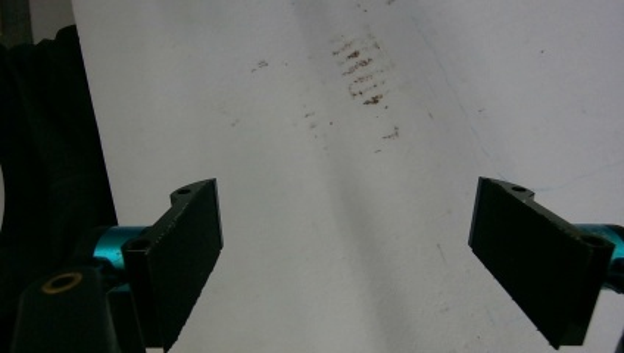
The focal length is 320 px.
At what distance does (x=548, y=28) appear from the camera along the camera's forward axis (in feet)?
0.861

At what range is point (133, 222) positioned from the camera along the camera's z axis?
0.888 feet

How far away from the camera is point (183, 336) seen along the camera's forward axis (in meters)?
0.246

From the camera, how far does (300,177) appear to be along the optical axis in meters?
0.261

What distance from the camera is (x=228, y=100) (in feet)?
0.930

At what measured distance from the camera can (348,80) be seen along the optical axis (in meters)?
0.274

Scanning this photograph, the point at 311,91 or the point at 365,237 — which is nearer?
the point at 365,237

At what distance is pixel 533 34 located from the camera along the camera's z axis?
263 mm

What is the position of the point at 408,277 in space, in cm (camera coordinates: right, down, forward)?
(7.2, 7.5, 23.6)

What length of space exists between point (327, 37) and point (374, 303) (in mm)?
226

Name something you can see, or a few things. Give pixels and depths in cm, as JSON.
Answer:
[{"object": "smudges", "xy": [361, 74], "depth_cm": 27.4}]

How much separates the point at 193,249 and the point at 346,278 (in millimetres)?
177

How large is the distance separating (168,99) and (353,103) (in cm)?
16.8

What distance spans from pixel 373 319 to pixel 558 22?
28.3 centimetres

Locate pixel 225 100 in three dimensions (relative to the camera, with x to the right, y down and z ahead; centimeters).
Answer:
(-7.6, -6.7, 28.4)

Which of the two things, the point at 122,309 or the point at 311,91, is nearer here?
the point at 122,309

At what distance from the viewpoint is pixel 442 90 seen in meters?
0.262
